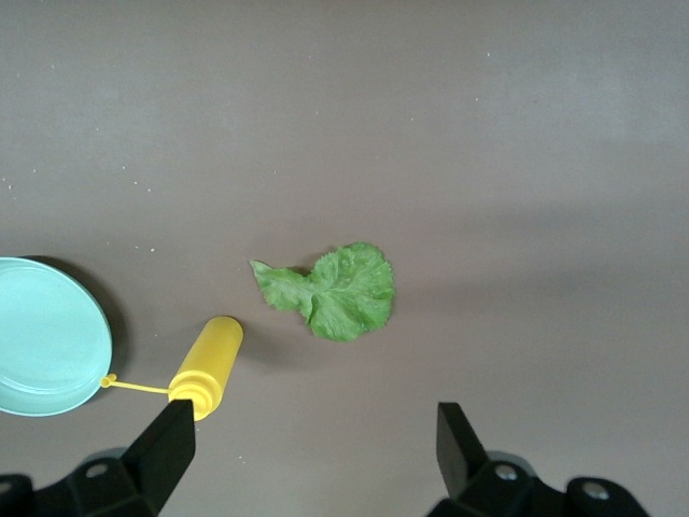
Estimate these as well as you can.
Input: How far must the end effector move forward until its tips are level with the lettuce leaf at pixel (339,293)? Answer in a sentence.
Output: Looking down the gripper's axis, the fingertips are behind the lettuce leaf at pixel (339,293) by 32.2 centimetres.
Input: How far should the hand move laterally to line up with the lettuce leaf at pixel (339,293)? Answer in a sentence.
Output: To be in line with the lettuce leaf at pixel (339,293), the fingertips should slide 0.5 centimetres to the right.
